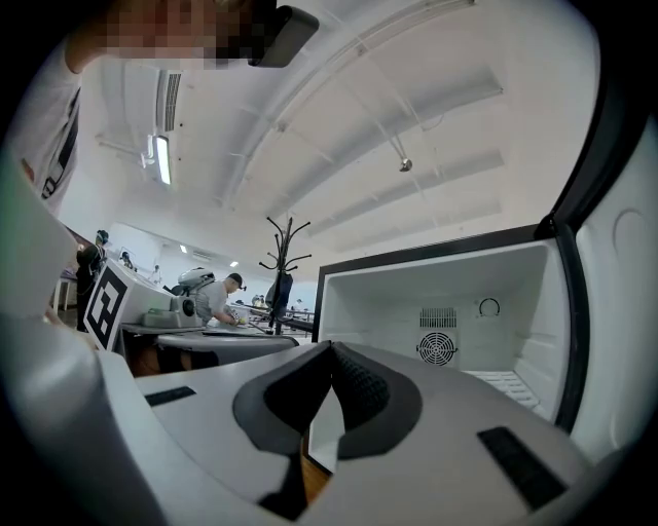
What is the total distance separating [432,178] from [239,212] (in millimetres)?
5824

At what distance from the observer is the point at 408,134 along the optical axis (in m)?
2.02

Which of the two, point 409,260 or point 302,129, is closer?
point 409,260

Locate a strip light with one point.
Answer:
[163, 158]

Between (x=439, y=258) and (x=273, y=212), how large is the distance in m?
5.37

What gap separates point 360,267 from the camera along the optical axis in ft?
1.05

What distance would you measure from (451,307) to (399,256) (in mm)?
238

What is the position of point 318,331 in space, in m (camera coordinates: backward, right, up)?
(-0.351, -0.029, -0.163)

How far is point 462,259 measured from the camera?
0.629ft

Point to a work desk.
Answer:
(222, 335)

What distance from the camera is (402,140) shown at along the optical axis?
2.17m

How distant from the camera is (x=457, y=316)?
0.32 metres

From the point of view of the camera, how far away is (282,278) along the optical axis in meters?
1.09

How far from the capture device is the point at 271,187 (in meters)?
3.84

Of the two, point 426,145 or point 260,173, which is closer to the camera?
point 426,145

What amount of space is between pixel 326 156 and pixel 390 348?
3.46 m

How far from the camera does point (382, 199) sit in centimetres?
394.3

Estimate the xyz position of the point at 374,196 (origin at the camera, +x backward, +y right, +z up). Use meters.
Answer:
(-3.927, 1.191, 1.794)
